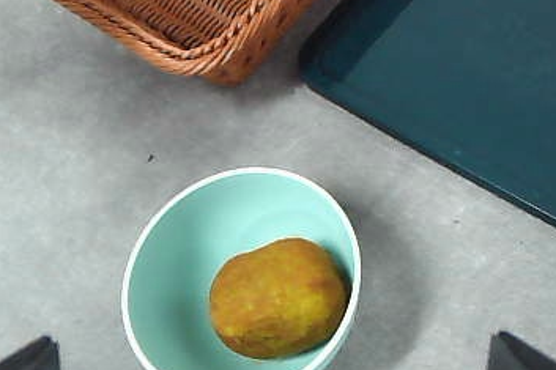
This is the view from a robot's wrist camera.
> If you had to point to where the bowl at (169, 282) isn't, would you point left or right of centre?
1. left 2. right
2.
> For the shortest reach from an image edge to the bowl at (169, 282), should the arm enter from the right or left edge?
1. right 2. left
2.
